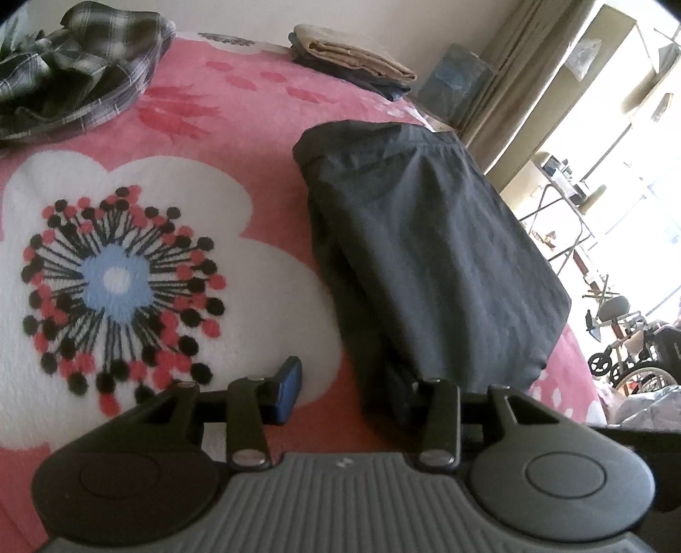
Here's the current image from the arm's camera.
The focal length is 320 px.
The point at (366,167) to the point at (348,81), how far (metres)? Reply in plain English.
As the crow flies, the point at (366,167) to the point at (348,81) is 0.426 m.
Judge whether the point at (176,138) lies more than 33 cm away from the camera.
No.
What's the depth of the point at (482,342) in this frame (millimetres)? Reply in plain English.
The camera sees the point at (482,342) at a depth of 171 mm.
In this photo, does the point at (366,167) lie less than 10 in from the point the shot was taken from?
Yes.
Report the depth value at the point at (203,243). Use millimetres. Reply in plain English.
The range from the camera to the point at (203,243) is 170 mm.
